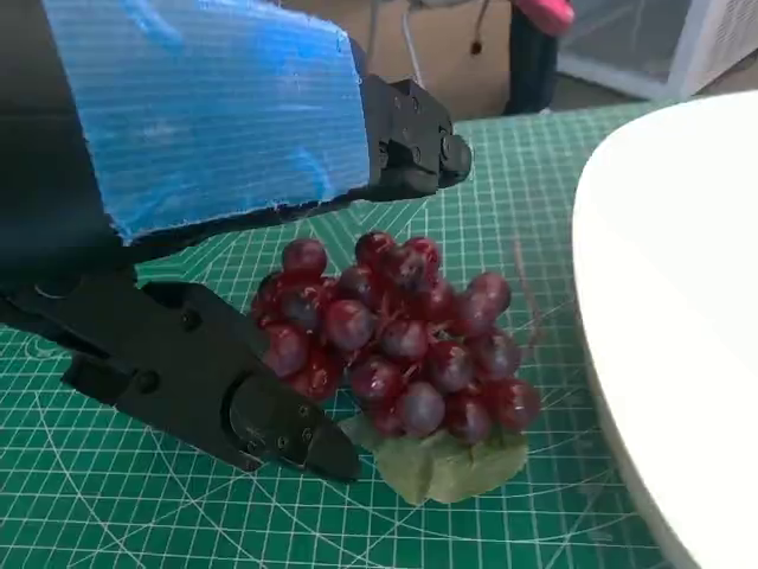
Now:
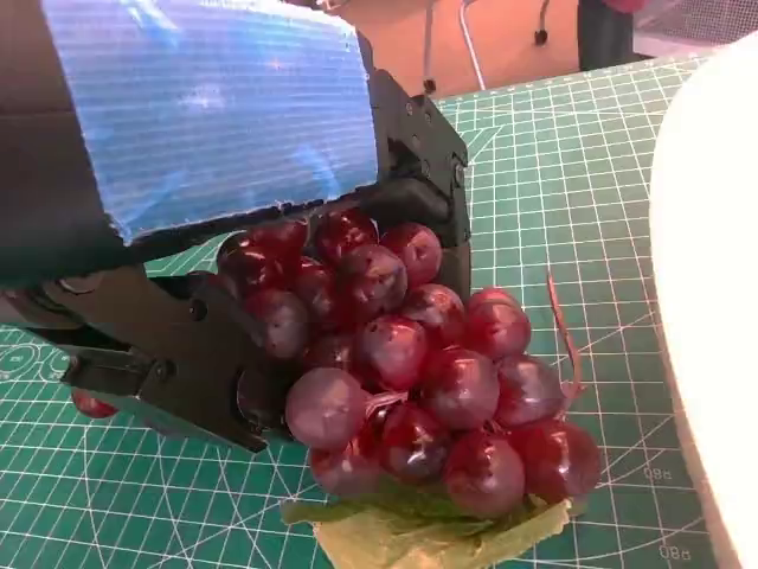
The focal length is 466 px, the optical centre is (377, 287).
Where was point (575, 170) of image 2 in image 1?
[518, 195]
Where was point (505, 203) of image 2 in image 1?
[468, 219]
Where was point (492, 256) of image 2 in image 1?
[460, 258]
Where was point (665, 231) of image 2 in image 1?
[579, 250]
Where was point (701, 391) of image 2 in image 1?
[596, 336]
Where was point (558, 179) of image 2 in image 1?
[506, 201]
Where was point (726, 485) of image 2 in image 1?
[605, 379]
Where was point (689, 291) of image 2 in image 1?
[591, 284]
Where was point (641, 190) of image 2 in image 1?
[565, 213]
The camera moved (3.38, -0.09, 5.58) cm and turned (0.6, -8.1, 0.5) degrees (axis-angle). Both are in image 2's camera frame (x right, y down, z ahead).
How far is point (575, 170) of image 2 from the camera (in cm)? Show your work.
In image 1: (518, 195)
Lens distortion: small
Without the rotation = (518, 195) rotated by (-0.6, 8.1, -0.5) degrees = (592, 194)
Shift in y = 194 - 170 = 24 px
Pixels from centre = 194 - 287 = -93 px
Depth = (focal length * move down - pixels from centre * move ahead) / shift = (466 * (-0.09) - (-93) * 5.58) / 24 = (-41.94 - (-518.94)) / 24 = 477 / 24 = 19.9 cm
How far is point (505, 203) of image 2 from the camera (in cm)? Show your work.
In image 1: (468, 219)
Lens distortion: small
Without the rotation = (468, 219) rotated by (-0.6, 8.1, -0.5) degrees = (538, 220)
Shift in x = 538 - 505 = 33 px
Pixels from centre = 538 - 377 = 161 px
Depth = (focal length * move right - pixels from centre * move ahead) / shift = (466 * 3.38 - 161 * 5.58) / 33 = (1575.08 - 898.38) / 33 = 676.7 / 33 = 20.5 cm
